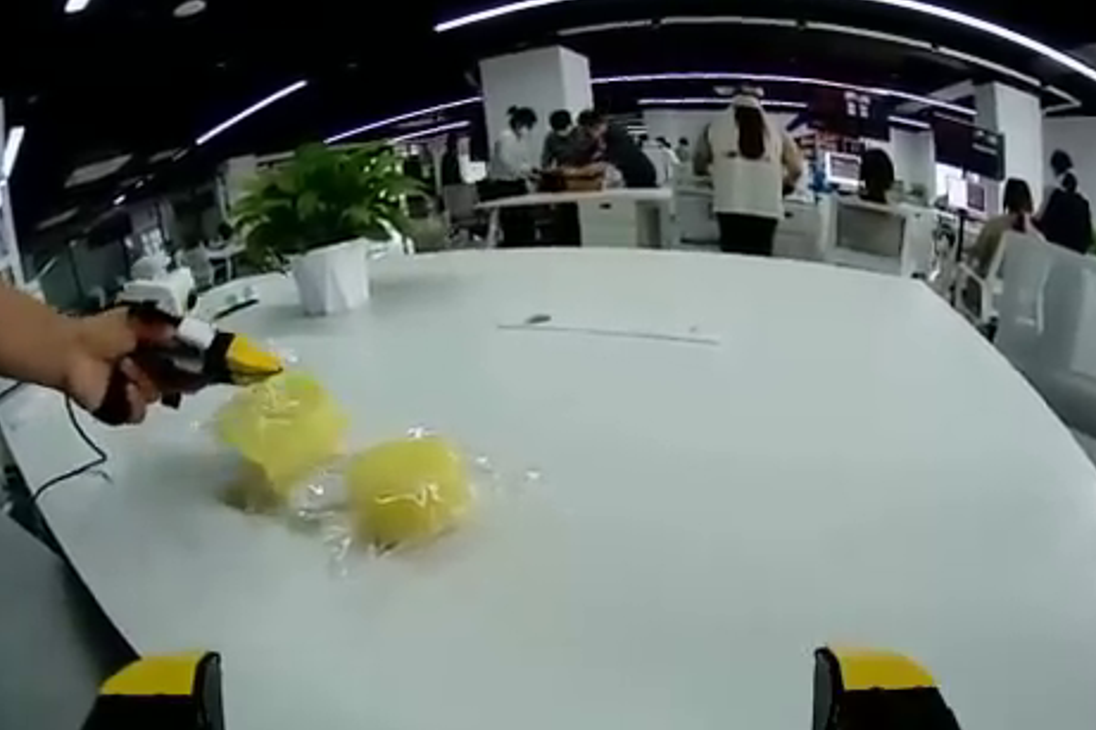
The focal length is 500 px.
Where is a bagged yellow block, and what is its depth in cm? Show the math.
Location: (405, 483)
Edges: (351, 504), (466, 476)
Apparent size = √((466 - 351)² + (504 - 476)²) = 118 px
Real size ≈ 7.8 cm
Distance from the camera = focal length · real size / apparent size = 500 · 7.8 / 118 = 33.1 cm
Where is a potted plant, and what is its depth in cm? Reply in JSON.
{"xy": [310, 215], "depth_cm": 73.2}
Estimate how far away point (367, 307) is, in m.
0.875
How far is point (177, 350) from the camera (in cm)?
35.4
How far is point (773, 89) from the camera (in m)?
4.510
